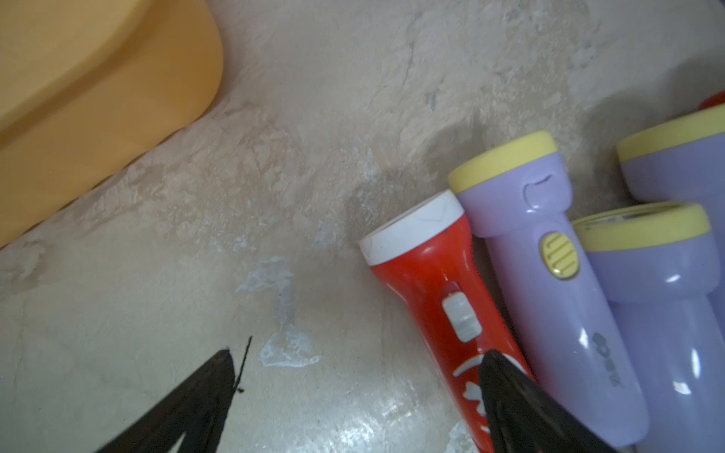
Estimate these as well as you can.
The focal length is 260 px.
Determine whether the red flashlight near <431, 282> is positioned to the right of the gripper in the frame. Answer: Yes
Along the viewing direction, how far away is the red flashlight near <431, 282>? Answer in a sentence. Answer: The z-distance from the camera to the red flashlight near <431, 282> is 105 mm.
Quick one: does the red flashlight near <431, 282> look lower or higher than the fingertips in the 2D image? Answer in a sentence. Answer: In the 2D image, the red flashlight near <431, 282> appears higher than the fingertips.
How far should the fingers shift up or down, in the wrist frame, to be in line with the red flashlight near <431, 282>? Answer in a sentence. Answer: The up/down move of the end effector in its own frame that lines it up with the red flashlight near <431, 282> is 21 mm up.
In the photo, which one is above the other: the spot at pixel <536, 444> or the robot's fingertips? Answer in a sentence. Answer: The robot's fingertips appear above the spot at pixel <536, 444> in the photo.
